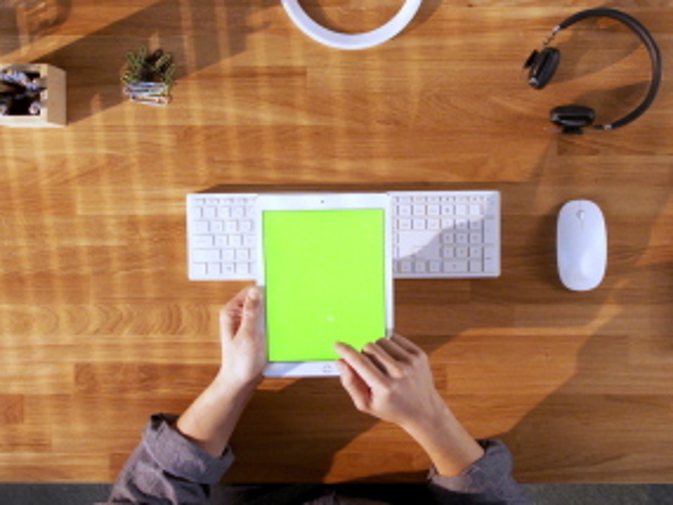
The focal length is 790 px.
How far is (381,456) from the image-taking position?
4.49 feet

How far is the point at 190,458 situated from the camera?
4.13 ft

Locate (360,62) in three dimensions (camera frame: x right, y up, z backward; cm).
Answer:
(4, 32, -131)

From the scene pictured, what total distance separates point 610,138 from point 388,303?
0.47 metres

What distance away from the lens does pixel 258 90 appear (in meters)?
1.33

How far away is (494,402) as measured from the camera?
135cm

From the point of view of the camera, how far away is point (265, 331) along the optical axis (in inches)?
49.1

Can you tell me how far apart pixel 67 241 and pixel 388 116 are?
0.59 metres

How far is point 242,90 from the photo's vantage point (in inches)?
52.2

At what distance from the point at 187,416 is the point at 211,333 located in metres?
0.14

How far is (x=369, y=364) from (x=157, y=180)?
18.9 inches

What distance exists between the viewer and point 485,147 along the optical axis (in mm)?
1319

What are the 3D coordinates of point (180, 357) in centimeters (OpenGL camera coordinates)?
(-27, -18, -137)

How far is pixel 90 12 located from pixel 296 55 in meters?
0.35

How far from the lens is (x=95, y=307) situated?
137 cm

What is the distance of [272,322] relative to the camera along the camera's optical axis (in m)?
1.24

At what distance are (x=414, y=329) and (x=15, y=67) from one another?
2.54ft

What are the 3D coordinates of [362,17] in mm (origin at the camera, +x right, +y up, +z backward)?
(44, 395, -1305)
